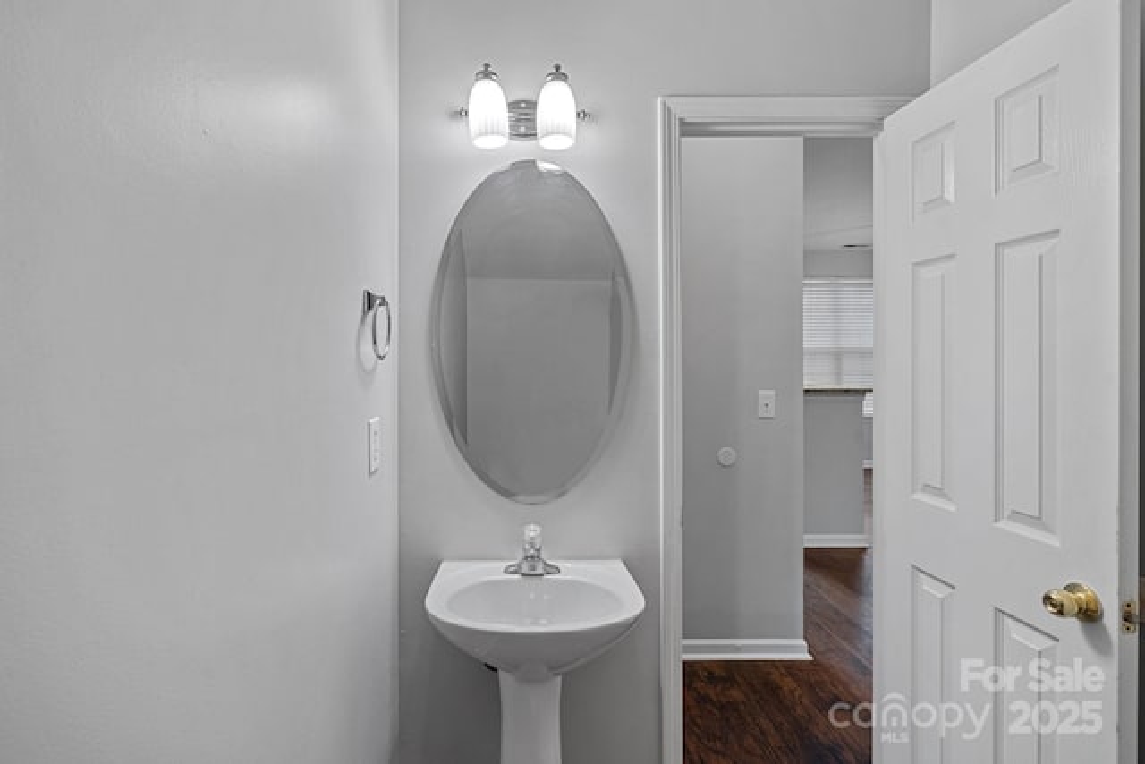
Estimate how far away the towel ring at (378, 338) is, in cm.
163.3
